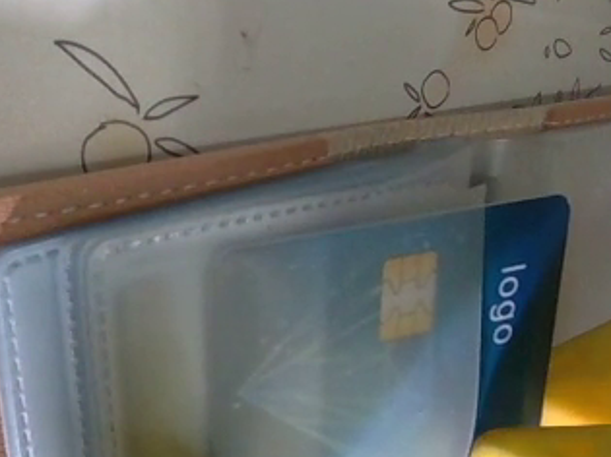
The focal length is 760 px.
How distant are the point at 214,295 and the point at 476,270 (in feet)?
0.132

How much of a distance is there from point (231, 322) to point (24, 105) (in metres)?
0.033

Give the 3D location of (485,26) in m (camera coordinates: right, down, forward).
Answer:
(0.027, -0.030, 0.119)

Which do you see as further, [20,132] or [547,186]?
[547,186]

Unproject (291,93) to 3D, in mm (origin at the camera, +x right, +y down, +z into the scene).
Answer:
(-2, -17, 98)

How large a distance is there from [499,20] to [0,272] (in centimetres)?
8.5

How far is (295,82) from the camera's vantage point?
9.8cm

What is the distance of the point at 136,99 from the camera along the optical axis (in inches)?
3.29

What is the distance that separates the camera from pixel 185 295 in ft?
0.268

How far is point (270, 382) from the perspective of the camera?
92 millimetres

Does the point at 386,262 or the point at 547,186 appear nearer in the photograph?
the point at 386,262

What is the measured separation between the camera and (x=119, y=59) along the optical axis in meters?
0.081

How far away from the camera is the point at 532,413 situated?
4.68 inches

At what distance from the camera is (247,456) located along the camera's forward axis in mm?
92

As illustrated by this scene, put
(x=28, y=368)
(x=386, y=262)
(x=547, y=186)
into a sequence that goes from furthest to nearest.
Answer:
(x=547, y=186), (x=386, y=262), (x=28, y=368)

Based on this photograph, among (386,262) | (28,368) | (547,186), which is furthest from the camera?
(547,186)

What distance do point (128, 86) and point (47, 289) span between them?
0.081 feet

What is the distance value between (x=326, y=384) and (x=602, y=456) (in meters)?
0.034

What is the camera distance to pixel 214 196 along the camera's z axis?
0.086 meters

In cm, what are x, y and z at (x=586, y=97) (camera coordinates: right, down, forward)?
(4.9, -2.3, 14.2)

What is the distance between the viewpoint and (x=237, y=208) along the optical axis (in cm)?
8.5

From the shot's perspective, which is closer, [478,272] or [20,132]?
[20,132]

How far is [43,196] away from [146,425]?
0.028 metres
